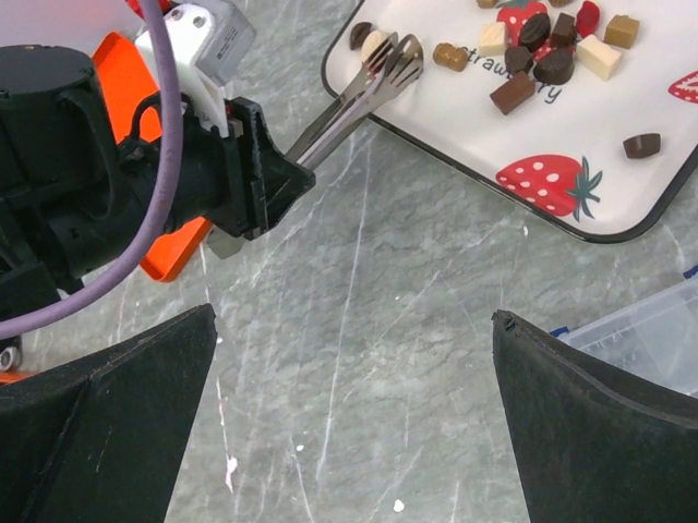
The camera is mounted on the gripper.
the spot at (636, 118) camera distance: 15.1 inches
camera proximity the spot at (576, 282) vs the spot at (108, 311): the spot at (576, 282)
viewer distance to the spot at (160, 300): 21.8 inches
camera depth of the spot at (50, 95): 8.4 inches
